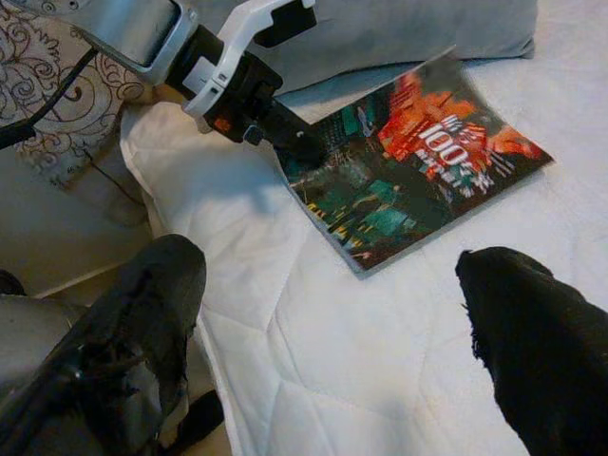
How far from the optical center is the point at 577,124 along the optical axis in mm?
377

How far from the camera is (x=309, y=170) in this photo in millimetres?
338

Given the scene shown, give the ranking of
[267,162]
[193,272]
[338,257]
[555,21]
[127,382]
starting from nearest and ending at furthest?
[127,382] → [193,272] → [338,257] → [267,162] → [555,21]

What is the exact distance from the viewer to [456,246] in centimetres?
29.4

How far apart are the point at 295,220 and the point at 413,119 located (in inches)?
6.04

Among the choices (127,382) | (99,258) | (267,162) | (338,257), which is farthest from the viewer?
(99,258)

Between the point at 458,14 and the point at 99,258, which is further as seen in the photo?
the point at 99,258

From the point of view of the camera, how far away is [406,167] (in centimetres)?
32.8

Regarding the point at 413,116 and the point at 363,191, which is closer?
the point at 363,191

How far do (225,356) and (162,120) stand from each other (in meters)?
0.270

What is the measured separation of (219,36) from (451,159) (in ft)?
0.689

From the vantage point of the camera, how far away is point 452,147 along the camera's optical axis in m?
0.338

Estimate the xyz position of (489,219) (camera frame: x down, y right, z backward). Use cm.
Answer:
(-0.4, 15.0, -30.7)

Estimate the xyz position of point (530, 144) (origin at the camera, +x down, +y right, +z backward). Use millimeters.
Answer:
(-70, 200, -335)

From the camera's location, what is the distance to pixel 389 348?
9.90 inches

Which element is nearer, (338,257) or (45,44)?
(338,257)

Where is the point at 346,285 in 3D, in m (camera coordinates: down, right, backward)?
(0.044, 0.032, -0.281)

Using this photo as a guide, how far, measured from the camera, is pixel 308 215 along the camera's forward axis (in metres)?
0.315

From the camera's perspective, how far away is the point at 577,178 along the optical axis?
1.092 feet

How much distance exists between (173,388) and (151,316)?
0.050 feet

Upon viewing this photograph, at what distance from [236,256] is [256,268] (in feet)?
0.077

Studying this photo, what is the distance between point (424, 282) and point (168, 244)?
22.4cm

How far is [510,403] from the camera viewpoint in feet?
0.257
